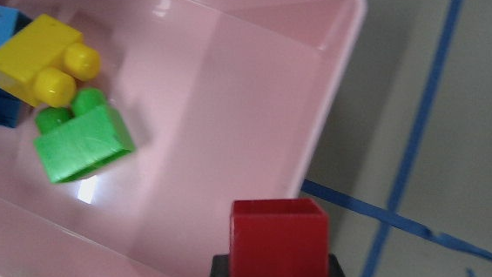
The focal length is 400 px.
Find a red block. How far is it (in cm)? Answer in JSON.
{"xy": [278, 259], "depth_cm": 12.8}
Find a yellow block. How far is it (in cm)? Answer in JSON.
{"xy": [34, 67], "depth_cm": 31.2}
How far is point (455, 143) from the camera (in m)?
0.321
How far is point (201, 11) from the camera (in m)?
0.349
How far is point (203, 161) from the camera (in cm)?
33.6
